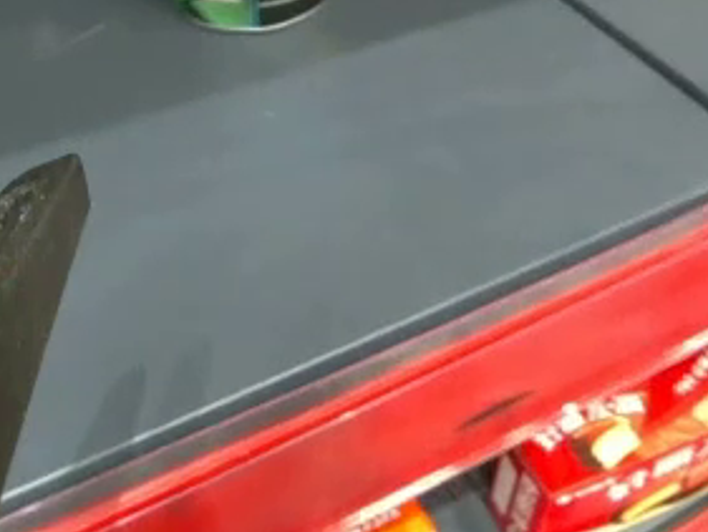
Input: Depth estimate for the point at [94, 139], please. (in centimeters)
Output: Depth: 27.9 centimeters.
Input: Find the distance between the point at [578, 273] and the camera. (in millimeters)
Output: Looks like 232 millimeters.
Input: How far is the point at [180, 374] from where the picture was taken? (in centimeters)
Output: Roughly 21.7 centimeters.
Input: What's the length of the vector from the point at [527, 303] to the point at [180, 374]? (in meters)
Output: ~0.094 meters
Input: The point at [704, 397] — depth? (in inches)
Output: It's 22.7 inches away.
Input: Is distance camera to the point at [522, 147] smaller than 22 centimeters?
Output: No.
